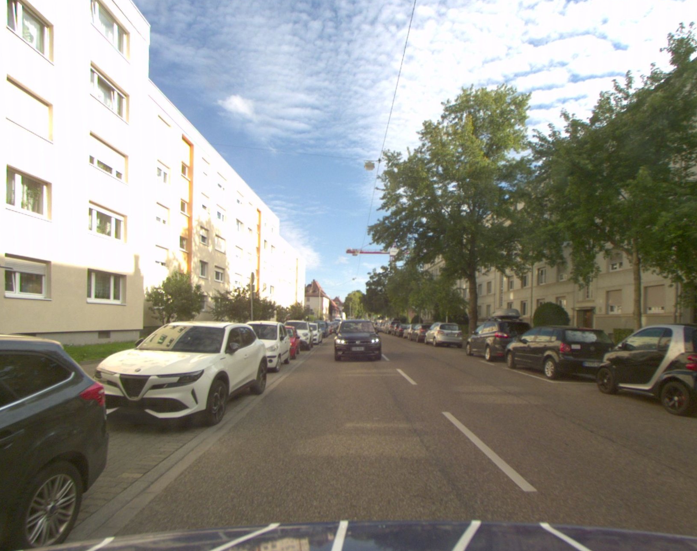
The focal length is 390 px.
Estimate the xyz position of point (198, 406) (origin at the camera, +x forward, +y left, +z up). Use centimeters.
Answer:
(516, 206, -180)

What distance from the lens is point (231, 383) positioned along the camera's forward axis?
20.4 ft

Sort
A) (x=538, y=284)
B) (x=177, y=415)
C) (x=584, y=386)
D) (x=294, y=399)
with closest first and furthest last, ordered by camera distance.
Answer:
(x=177, y=415)
(x=294, y=399)
(x=584, y=386)
(x=538, y=284)

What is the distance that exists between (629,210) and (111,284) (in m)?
20.1

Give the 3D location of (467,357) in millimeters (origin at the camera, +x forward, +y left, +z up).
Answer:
(16764, -5181, -3607)

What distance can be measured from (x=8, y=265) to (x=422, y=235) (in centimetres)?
2535

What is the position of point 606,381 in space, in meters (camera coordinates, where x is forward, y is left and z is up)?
(8.21, -5.54, -2.29)

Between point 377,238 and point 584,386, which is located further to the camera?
point 377,238

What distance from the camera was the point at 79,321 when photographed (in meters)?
15.0

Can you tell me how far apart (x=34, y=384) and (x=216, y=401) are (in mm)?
3203

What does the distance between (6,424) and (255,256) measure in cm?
4459

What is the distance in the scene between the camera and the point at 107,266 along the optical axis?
16805 millimetres

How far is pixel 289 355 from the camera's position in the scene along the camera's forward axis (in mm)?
14044

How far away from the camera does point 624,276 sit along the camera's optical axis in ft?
87.7

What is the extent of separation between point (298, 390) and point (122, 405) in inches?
189

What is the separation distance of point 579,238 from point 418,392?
1131 cm

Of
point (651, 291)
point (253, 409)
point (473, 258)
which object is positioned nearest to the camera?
point (253, 409)

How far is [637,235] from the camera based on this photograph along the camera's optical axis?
507 inches

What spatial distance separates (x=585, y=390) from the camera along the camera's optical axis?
9.11m

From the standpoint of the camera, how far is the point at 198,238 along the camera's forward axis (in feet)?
102

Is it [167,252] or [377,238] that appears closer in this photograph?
[167,252]

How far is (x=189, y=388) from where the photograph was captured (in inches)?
208

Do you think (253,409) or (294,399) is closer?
(253,409)
